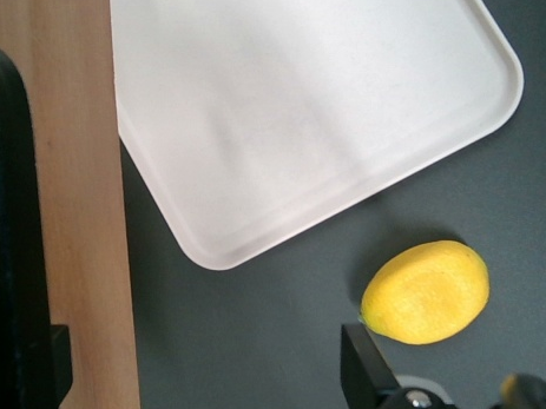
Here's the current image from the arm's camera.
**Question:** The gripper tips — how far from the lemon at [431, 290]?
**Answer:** Roughly 18.8 cm.

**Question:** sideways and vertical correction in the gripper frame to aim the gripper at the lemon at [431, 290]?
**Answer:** 13.5 cm right / 3.5 cm down.

